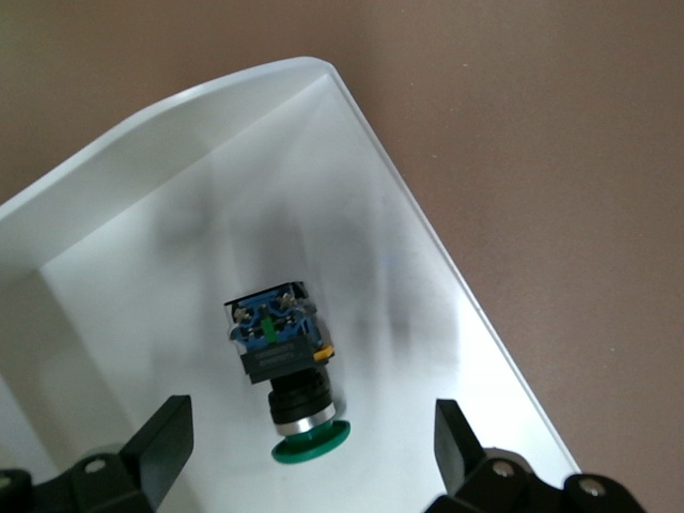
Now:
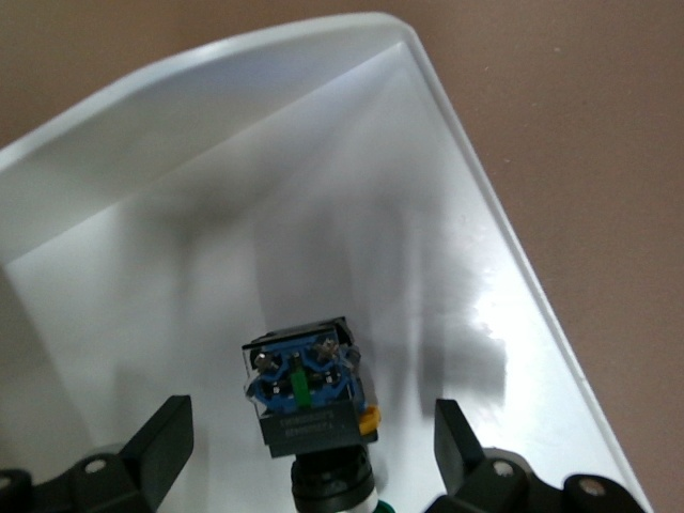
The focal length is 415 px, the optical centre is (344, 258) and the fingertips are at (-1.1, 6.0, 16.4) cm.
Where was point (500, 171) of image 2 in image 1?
[430, 165]
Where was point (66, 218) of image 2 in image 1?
[85, 227]
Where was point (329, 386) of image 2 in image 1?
[289, 326]
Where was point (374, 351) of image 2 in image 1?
[327, 305]
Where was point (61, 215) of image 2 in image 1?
[82, 223]
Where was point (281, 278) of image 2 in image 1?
[252, 257]
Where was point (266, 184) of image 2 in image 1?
[234, 189]
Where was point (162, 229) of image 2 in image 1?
[158, 229]
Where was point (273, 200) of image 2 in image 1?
[240, 200]
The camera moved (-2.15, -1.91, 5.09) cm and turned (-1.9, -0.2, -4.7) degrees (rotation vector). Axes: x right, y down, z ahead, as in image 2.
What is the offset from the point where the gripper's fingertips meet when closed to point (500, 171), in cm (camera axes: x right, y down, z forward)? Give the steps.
Match in image 1: (430, 165)
Lens distortion: small
Corrected for the turn = (430, 165) rotated by (1.9, 0.2, 4.7) degrees = (440, 158)
Disparity in x = 440 - 500 = -60 px
Pixels from centre = 440 - 344 = 96 px
Depth = (focal length × move right - pixels from centre × move ahead) / disparity = (415 × (-2.15) - 96 × 5.09) / (-60) = (-892.25 - 488.64) / (-60) = -1380.89 / (-60) = 23.0 cm
Right of the camera = (x - centre x) × depth / focal length = (500 - 344) × 23.0 / 415 = 8.6 cm
Down from the camera = (y - centre y) × depth / focal length = (171 - 258) × 23.0 / 415 = -4.8 cm
Offset = (right, down, depth) - fingertips = (8.6, -4.8, 23.0) - (-1.1, 6.0, 16.4) = (9.7, -10.8, 6.6) cm
Between the fingers? no
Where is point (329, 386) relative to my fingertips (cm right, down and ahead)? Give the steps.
Match in image 1: (289, 326)
Lens distortion: small
Corrected for the turn = (289, 326) rotated by (1.9, 0.2, 4.7) degrees = (286, 307)
Disparity in y = 307 - 386 = -79 px
Pixels from centre = 307 - 258 = 49 px
Depth = (focal length × move down - pixels from centre × move ahead) / disparity = (415 × (-1.91) - 49 × 5.09) / (-79) = (-792.65 - 249.41) / (-79) = -1042.06 / (-79) = 13.2 cm
Right of the camera = (x - centre x) × depth / focal length = (329 - 344) × 13.2 / 415 = -0.5 cm
Down from the camera = (y - centre y) × depth / focal length = (386 - 258) × 13.2 / 415 = 4.1 cm
Offset = (right, down, depth) - fingertips = (-0.5, 4.1, 13.2) - (-1.1, 6.0, 16.4) = (0.6, -1.9, -3.2) cm
Between the fingers? no
